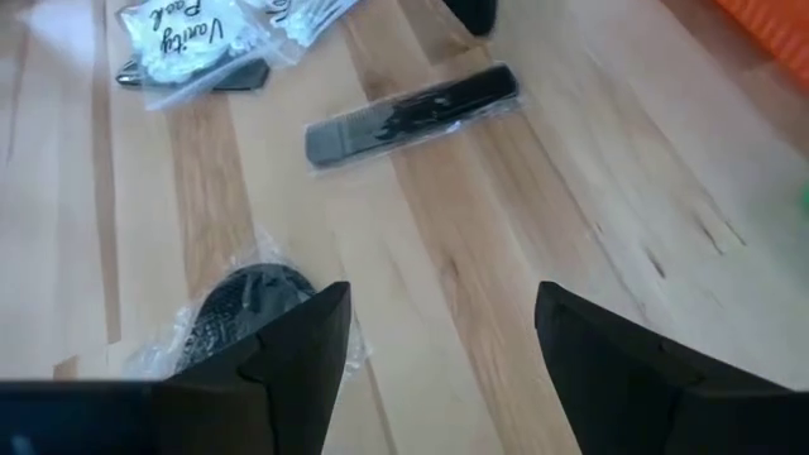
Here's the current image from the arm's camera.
Along where the gripper points, the separation between its tips and the orange tray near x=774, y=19 is 11.6 cm.
The lateral move that lines the hand up with the orange tray is 16.1 cm to the right.
From the wrist cam's viewpoint, getting the tool on the orange tray means going up.
